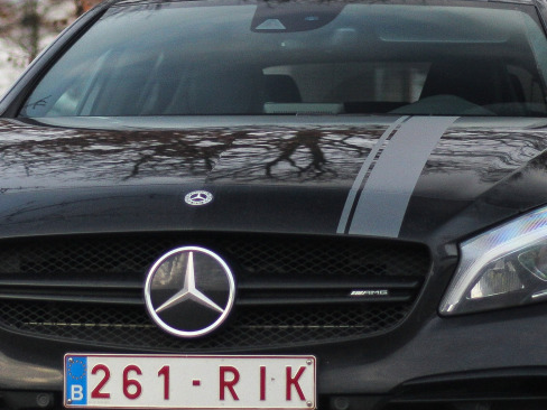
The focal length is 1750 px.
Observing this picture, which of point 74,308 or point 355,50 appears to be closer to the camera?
point 74,308

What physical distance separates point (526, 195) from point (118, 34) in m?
2.02

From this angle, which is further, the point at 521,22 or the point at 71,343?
the point at 521,22

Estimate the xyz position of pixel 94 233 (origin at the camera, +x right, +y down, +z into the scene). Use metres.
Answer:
(-0.42, 0.07, 4.10)

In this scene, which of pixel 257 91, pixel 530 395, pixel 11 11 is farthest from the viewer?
pixel 11 11

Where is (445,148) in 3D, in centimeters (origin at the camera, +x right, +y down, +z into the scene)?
(44, -14, 446)

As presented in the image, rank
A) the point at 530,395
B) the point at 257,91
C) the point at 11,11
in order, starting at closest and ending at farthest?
the point at 530,395 < the point at 257,91 < the point at 11,11

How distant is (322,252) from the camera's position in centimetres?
405

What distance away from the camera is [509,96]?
5.21 meters

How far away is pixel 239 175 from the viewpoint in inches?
166

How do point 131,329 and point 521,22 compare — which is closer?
point 131,329

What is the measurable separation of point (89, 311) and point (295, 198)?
552 millimetres

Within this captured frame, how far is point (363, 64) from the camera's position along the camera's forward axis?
17.6 ft

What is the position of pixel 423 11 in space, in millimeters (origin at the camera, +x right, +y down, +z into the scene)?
(480, -621, 5652)

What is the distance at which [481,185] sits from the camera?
13.8 feet

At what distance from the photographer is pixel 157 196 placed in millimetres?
4157

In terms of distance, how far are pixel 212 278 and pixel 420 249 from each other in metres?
0.48

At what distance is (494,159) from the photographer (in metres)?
4.37

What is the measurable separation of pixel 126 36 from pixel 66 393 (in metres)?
1.99

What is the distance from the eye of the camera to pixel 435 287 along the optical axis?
400 cm

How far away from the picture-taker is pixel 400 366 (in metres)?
3.95

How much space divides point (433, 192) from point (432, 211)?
3.1 inches

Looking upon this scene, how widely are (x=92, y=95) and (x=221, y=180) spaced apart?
1309 mm
